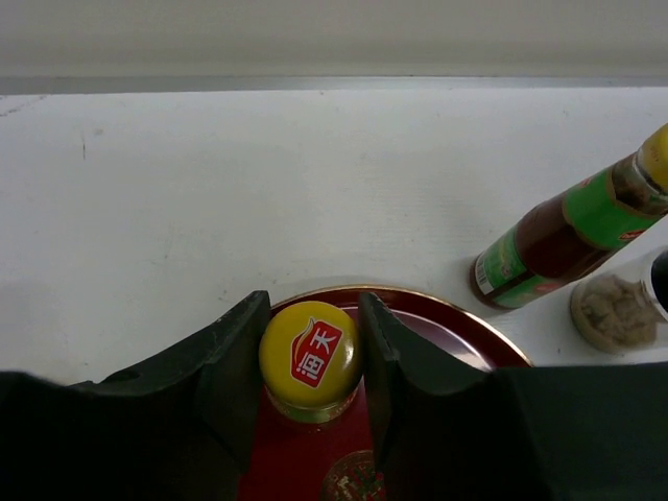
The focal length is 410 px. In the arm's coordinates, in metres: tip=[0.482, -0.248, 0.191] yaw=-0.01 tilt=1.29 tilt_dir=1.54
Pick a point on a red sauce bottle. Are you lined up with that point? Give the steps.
Red sauce bottle: pixel (576, 230)
Spot straight below the gripper: (301, 368)
Error right in the picture ≈ 0.144 m
Error up in the picture ≈ 0.056 m
Picture right, in the arm's axes = (cos(yaw), sin(yaw)) = (cos(-0.01), sin(-0.01)) = (1.000, -0.010)
Picture up, in the arm's axes = (-sin(yaw), cos(yaw)) = (0.010, 1.000)
Move = error right × picture right + error up × picture up = 0.144 × (1.000, -0.010) + 0.056 × (0.010, 1.000) = (0.145, 0.055) m
Target = tip + move = (0.482, -0.248) + (0.145, 0.055) = (0.627, -0.193) m
Length of the move = √(0.145² + 0.055²) = 0.155 m
Lined up (within 0.02 m)? 0.155 ≥ 0.02, so no
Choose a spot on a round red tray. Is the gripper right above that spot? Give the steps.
Round red tray: pixel (293, 459)
Spot straight below the gripper: (301, 368)
Error right in the picture ≈ -0.004 m
Error up in the picture ≈ -0.063 m
Picture right, in the arm's axes = (cos(yaw), sin(yaw)) = (cos(-0.01), sin(-0.01)) = (1.000, -0.010)
Picture up, in the arm's axes = (-sin(yaw), cos(yaw)) = (0.010, 1.000)
Move = error right × picture right + error up × picture up = -0.004 × (1.000, -0.010) + (-0.063) × (0.010, 1.000) = (-0.005, -0.063) m
Target = tip + move = (0.482, -0.248) + (-0.005, -0.063) = (0.477, -0.311) m
Length of the move = √((-0.005)² + (-0.063)²) = 0.063 m
Lined up (within 0.02 m)? 0.063 ≥ 0.02, so no
